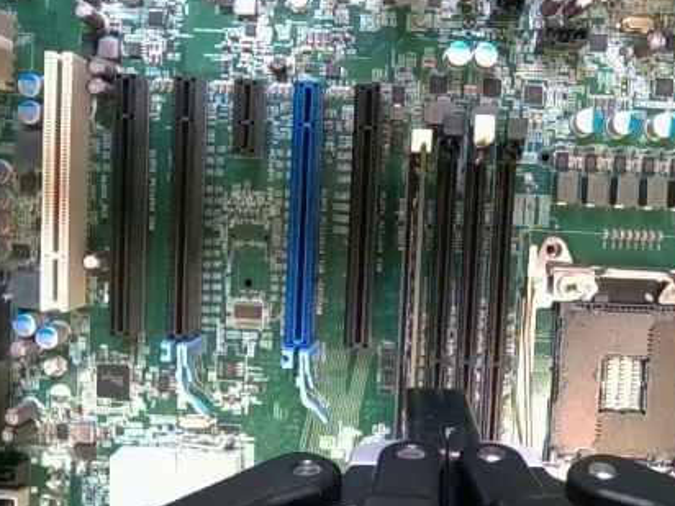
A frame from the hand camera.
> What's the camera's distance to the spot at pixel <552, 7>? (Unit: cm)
It's roughly 21.3 cm from the lens.
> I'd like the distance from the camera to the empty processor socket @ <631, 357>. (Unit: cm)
It's roughly 22.2 cm from the lens.
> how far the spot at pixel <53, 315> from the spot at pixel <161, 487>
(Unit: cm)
7.2 cm or so.
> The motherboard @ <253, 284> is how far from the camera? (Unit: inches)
I'd say 9.1 in.
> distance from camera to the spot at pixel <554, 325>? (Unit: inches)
It's roughly 8.8 in from the lens.
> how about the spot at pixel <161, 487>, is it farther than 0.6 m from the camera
no
